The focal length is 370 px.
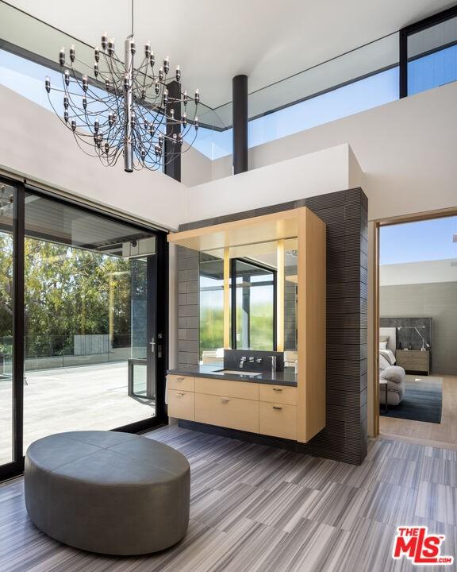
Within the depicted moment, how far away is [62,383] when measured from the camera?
3373mm

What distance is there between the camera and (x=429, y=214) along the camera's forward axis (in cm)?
379

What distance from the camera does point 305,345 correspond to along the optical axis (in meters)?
3.00

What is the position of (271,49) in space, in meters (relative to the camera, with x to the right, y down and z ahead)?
(0.52, -2.83, 4.44)

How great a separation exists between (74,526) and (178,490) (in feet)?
1.93

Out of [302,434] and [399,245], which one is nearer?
[302,434]

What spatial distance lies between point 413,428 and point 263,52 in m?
4.82

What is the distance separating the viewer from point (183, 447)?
368 cm

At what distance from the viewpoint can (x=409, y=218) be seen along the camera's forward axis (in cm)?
392

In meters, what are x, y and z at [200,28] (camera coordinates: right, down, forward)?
(-0.31, -2.82, 4.06)

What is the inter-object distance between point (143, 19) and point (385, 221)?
132 inches

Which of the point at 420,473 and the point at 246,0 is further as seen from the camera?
the point at 246,0

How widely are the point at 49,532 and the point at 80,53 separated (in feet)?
14.0

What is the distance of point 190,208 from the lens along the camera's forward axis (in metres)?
4.73

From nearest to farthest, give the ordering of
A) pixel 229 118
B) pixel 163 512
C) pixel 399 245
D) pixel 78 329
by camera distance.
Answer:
pixel 163 512 → pixel 78 329 → pixel 229 118 → pixel 399 245

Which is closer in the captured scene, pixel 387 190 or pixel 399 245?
pixel 387 190

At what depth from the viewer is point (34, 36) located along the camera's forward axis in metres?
3.30

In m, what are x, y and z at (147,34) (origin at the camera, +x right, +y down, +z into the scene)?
(-0.91, -2.80, 4.12)

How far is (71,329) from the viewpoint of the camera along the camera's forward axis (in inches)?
136

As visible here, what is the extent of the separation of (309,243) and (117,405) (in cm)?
262

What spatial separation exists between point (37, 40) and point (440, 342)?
922 centimetres

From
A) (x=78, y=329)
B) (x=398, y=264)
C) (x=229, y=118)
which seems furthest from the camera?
(x=398, y=264)

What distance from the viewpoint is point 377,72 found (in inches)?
177
